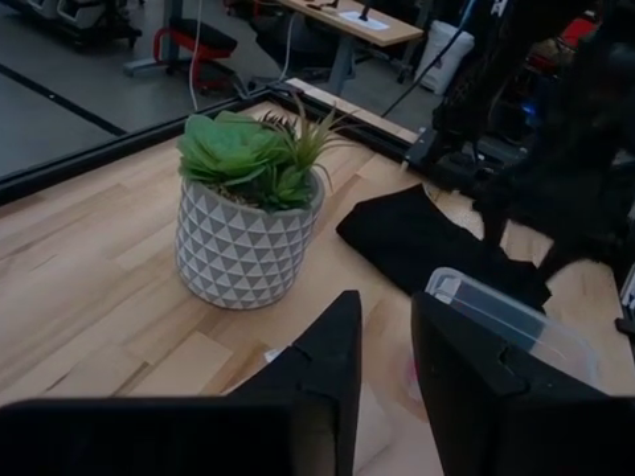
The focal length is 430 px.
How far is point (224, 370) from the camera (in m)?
0.379
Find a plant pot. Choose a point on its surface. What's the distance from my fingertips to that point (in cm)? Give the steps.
Where the fingertips would meet: pixel (388, 316), depth ≈ 11.0 cm
Plant pot: pixel (241, 245), depth ≈ 37.9 cm
Forward = object depth − fingertip depth = 37.9 − 11.0 = 26.9 cm
Right of the fingertips ≈ -10.5 cm
Down from the fingertips ≈ -1.6 cm
Distance = √(forward² + right² + down²) = √(26.9² + (-10.5)² + (-1.6)²) = 28.9 cm
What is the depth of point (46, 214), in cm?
45.4
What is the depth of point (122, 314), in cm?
39.0
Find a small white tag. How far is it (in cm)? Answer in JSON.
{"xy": [376, 25], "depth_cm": 236.0}
